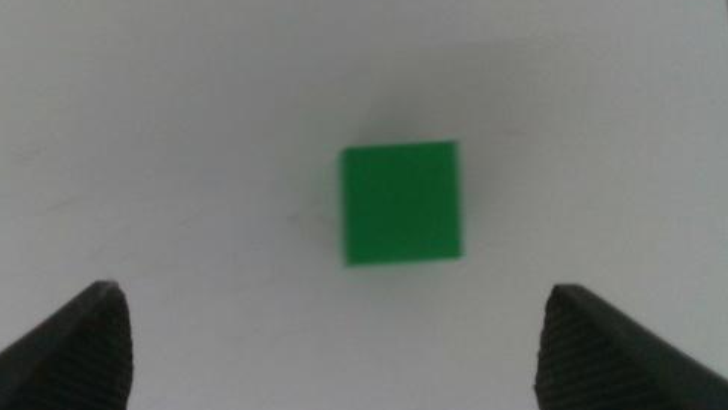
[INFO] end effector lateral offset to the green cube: right 4.0 centimetres
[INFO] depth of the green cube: 31.5 centimetres
